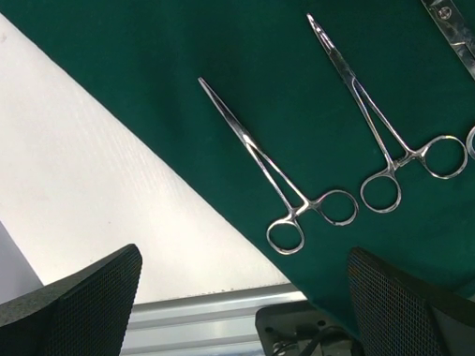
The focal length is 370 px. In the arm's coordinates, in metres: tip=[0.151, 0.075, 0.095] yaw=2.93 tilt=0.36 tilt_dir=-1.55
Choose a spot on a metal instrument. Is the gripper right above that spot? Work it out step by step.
Metal instrument: pixel (255, 151)
Spot straight below the gripper: (257, 169)
Gap right in the image ≈ -0.002 m
Gap up in the image ≈ 0.012 m
Image right, in the arm's axes = (cos(yaw), sin(yaw)) = (cos(2.93), sin(2.93)) = (-0.978, 0.210)
Image up, in the arm's axes = (-sin(yaw), cos(yaw)) = (-0.210, -0.978)
Move = gap right · image right + gap up · image up = -0.002 · (-0.978, 0.210) + 0.012 · (-0.210, -0.978) = (-0.001, -0.012) m
New position = tip + move = (0.151, 0.075) + (-0.001, -0.012) = (0.150, 0.063) m
Distance to move = √((-0.001)² + (-0.012)²) = 0.012 m
Lined up (within 0.02 m)? 0.012 < 0.02, so yes
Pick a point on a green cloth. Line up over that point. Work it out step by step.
Green cloth: pixel (137, 38)
Spot straight below the gripper: (257, 169)
Gap right in the image ≈ -0.065 m
Gap up in the image ≈ 0.074 m
Image right, in the arm's axes = (cos(yaw), sin(yaw)) = (cos(2.93), sin(2.93)) = (-0.978, 0.210)
Image up, in the arm's axes = (-sin(yaw), cos(yaw)) = (-0.210, -0.978)
Move = gap right · image right + gap up · image up = -0.065 · (-0.978, 0.210) + 0.074 · (-0.210, -0.978) = (0.048, -0.086) m
New position = tip + move = (0.151, 0.075) + (0.048, -0.086) = (0.199, -0.011) m
Distance to move = √(0.048² + (-0.086)²) = 0.098 m
Lined up already (within 0.02 m)? 0.098 ≥ 0.02, so no
